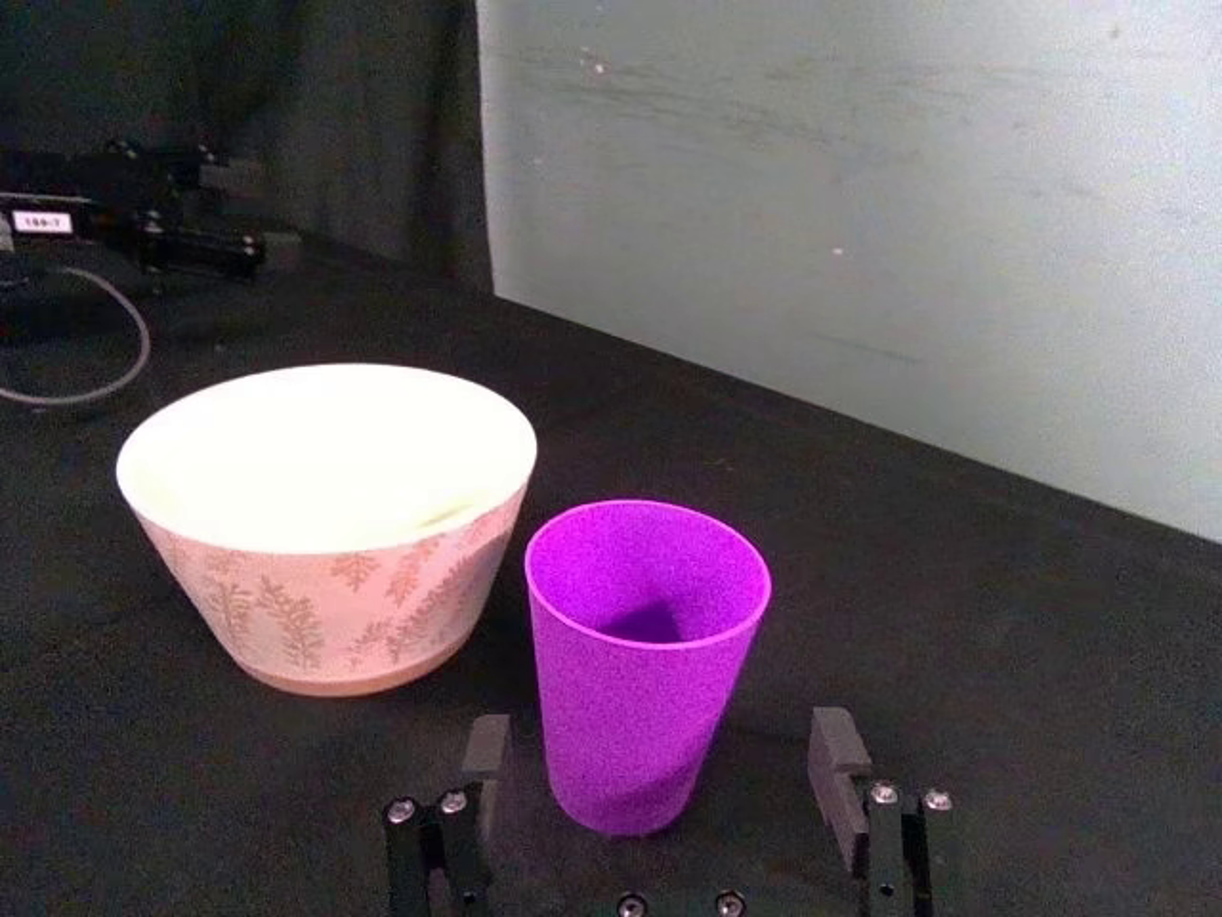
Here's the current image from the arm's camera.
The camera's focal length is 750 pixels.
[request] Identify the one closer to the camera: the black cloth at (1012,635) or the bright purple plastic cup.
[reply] the bright purple plastic cup
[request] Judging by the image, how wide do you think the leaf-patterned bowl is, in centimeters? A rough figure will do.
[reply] 10 centimeters
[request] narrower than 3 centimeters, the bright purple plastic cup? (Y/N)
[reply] N
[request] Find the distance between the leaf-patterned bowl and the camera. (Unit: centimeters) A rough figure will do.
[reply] 32 centimeters
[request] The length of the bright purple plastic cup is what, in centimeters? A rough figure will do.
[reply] 9 centimeters
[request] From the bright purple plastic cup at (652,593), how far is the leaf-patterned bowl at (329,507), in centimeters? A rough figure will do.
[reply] 16 centimeters
